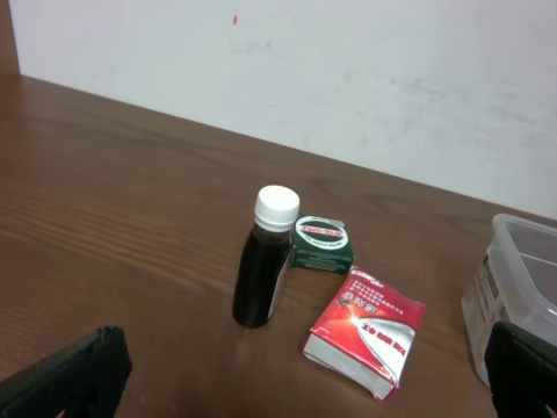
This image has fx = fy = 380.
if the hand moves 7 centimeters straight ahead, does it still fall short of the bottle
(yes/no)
Yes.

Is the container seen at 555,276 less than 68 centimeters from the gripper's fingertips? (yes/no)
Yes.

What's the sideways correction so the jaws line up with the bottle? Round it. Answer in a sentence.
The lateral move that lines the hand up with the bottle is 2 centimeters left.

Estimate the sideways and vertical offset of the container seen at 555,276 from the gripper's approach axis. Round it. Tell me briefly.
Shift 22 centimeters right and 12 centimeters down.

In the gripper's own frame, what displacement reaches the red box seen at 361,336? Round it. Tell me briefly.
Go 5 centimeters right, 13 centimeters down and 13 centimeters forward.

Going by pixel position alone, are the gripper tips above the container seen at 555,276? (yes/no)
No.

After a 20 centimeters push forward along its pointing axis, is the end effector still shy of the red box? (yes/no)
No.

